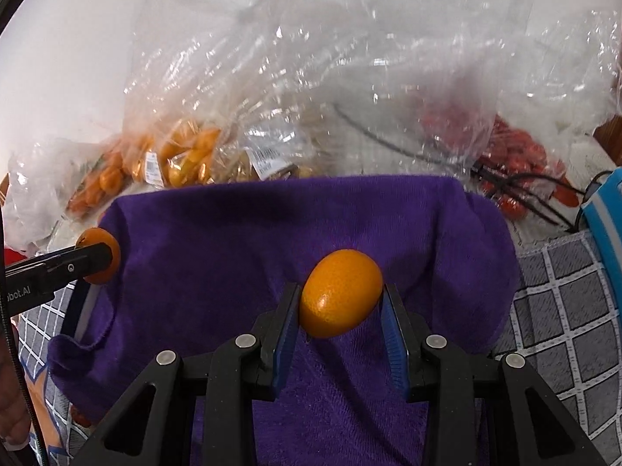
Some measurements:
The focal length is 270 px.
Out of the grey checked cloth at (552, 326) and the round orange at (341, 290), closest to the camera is the round orange.
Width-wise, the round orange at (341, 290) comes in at 1.1 in.
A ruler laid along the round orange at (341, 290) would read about 1.6 in.
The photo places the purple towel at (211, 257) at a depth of 7.5 in.
